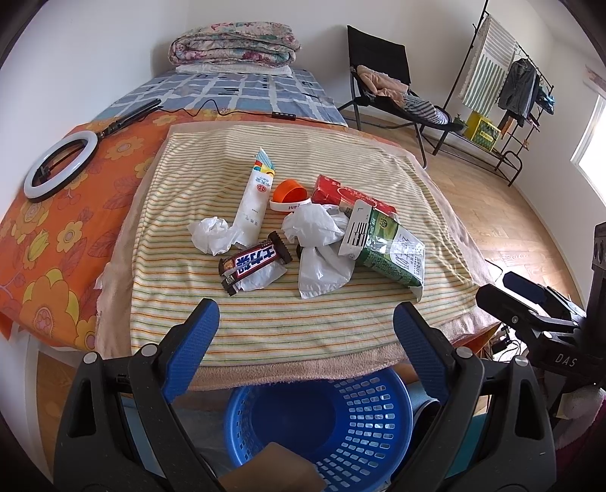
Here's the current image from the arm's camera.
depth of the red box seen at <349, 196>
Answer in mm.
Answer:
352
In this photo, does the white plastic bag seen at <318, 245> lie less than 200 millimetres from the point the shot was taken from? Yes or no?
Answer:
no
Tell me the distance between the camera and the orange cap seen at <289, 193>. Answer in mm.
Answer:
313
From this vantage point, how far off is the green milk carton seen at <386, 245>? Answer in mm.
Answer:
287
